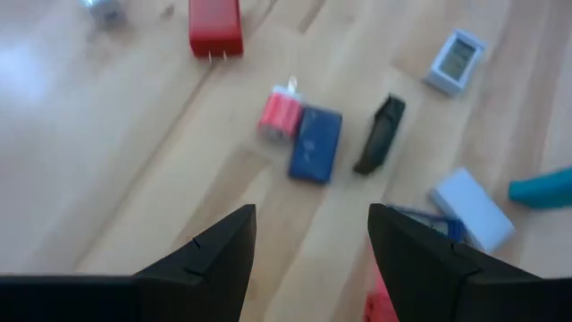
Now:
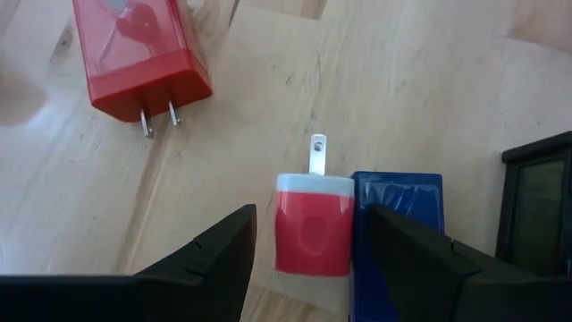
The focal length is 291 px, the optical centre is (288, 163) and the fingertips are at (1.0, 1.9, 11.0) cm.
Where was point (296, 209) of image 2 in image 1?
[278, 101]
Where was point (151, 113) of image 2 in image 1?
[211, 55]
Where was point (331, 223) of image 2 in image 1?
[291, 111]
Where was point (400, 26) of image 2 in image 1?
[342, 46]
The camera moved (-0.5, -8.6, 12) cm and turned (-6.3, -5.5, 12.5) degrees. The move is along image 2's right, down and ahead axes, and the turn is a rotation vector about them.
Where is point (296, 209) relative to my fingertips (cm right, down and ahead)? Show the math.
Match in image 1: (278, 101)
Lens distortion: small
Without the rotation = (278, 101) rotated by (6.3, 5.5, -12.5) degrees = (289, 68)
Shift in y = 68 - 209 = -141 px
Pixels from centre = 68 - 163 = -95 px
Depth = (focal length * move down - pixels from centre * move ahead) / shift = (291 * (-8.6) - (-95) * 12) / (-141) = (-2502.6 - (-1140)) / (-141) = -1362.6 / (-141) = 9.7 cm
Right of the camera = (x - centre x) * depth / focal length = (296 - 288) * 9.7 / 291 = 0.3 cm
Down from the camera = (y - centre y) * depth / focal length = (209 - 163) * 9.7 / 291 = 1.5 cm
From the fingertips = (right, down, depth) - fingertips = (0.3, 1.5, 9.7) - (1.0, 1.9, 11.0) = (-0.7, -0.4, -1.3) cm
Between the fingers? yes
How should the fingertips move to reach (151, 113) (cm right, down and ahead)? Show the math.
Match in image 1: (211, 55)
Lens distortion: small
Without the rotation = (211, 55) rotated by (6.3, 5.5, -12.5) degrees = (212, 37)
Shift in y = 37 - 113 = -76 px
Pixels from centre = 37 - 163 = -126 px
Depth = (focal length * move down - pixels from centre * move ahead) / shift = (291 * (-8.6) - (-126) * 12) / (-76) = (-2502.6 - (-1512)) / (-76) = -990.6 / (-76) = 13.0 cm
Right of the camera = (x - centre x) * depth / focal length = (151 - 288) * 13.0 / 291 = -6.1 cm
Down from the camera = (y - centre y) * depth / focal length = (113 - 163) * 13.0 / 291 = -2.2 cm
From the fingertips = (right, down, depth) - fingertips = (-6.1, -2.2, 13.0) - (1.0, 1.9, 11.0) = (-7.1, -4.1, 2.0) cm
Between the fingers? no
